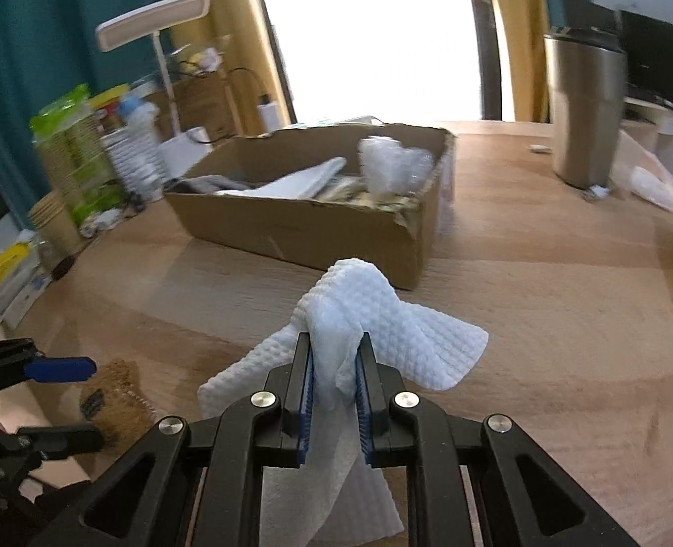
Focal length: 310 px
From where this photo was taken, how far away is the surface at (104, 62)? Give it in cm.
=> ~44.0 cm
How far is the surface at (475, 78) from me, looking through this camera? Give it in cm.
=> ~98.7 cm
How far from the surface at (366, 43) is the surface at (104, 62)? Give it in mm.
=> ~993 mm
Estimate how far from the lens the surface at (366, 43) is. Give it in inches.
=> ~39.2 in
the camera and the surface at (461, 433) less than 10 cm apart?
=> Yep
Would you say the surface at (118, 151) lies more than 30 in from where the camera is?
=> Nope
